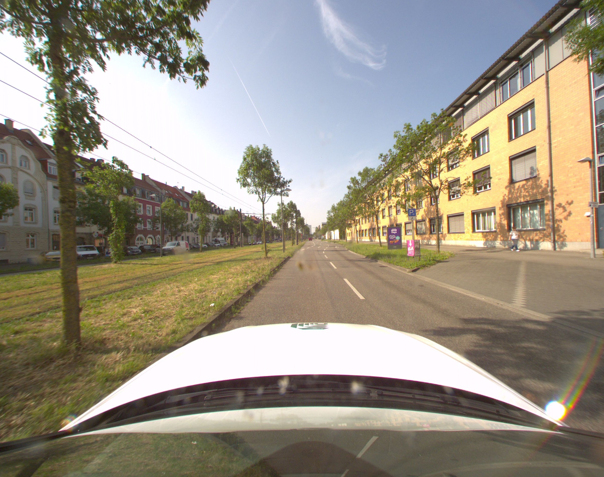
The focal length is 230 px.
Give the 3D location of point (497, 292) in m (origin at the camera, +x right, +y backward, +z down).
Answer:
(5.10, -6.03, 1.45)

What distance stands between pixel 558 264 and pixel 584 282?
378 cm

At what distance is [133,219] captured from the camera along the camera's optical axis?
30.9 meters

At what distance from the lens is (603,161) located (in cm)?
1359

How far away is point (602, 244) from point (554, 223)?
8.07 feet

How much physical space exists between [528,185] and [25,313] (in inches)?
980

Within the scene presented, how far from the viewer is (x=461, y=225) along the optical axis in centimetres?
2302

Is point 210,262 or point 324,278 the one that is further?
point 210,262

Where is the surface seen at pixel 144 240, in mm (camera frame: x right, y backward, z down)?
(-34064, -47487, 604)

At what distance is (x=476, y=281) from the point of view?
24.4 ft

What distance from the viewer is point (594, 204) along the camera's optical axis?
12092 mm

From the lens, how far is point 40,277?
11.1 meters

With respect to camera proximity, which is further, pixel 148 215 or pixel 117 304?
pixel 148 215

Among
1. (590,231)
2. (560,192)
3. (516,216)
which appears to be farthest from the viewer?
(516,216)

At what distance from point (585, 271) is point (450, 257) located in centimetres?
641

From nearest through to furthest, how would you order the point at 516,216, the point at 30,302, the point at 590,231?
the point at 30,302 → the point at 590,231 → the point at 516,216

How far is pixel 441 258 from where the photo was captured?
43.4 feet

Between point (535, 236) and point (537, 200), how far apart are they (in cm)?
233

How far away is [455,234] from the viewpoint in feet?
77.8

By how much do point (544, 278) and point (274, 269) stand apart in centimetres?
976

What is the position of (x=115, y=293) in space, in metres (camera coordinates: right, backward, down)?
(-5.93, -7.04, 1.73)

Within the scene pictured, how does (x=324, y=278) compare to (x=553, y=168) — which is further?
(x=553, y=168)

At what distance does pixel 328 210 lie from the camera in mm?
55459
